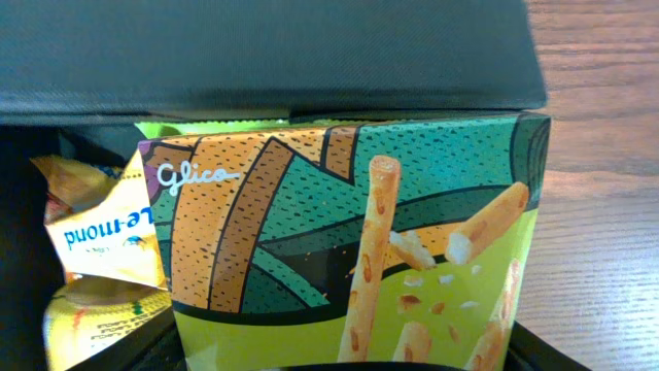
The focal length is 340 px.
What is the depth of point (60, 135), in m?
0.160
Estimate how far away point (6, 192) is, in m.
0.134
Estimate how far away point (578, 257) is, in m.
0.201
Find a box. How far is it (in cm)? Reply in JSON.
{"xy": [299, 228], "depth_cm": 6.0}
